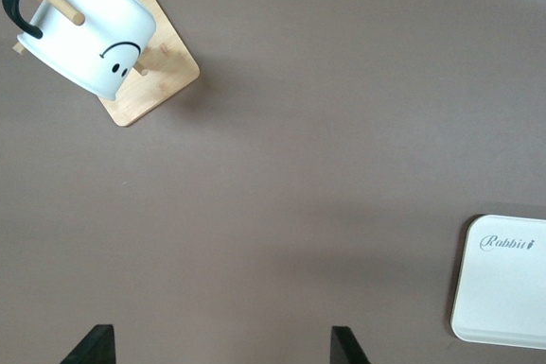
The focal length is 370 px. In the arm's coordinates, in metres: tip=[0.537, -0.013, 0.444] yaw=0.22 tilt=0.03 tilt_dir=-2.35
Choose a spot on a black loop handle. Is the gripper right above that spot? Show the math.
Black loop handle: pixel (10, 7)
Going straight down, the gripper lands at: (248, 215)
Gap right in the image ≈ -0.170 m
Gap up in the image ≈ 0.206 m
Image right, in the arm's axes = (cos(yaw), sin(yaw)) = (cos(0.22), sin(0.22)) = (0.976, 0.218)
Image up, in the arm's axes = (-sin(yaw), cos(yaw)) = (-0.218, 0.976)
Move = gap right · image right + gap up · image up = -0.170 · (0.976, 0.218) + 0.206 · (-0.218, 0.976) = (-0.211, 0.164) m
Target = tip + move = (0.537, -0.013) + (-0.211, 0.164) = (0.326, 0.151) m
Distance to move = √((-0.211)² + 0.164²) = 0.267 m
Lined up (within 0.02 m)? 0.267 ≥ 0.02, so no
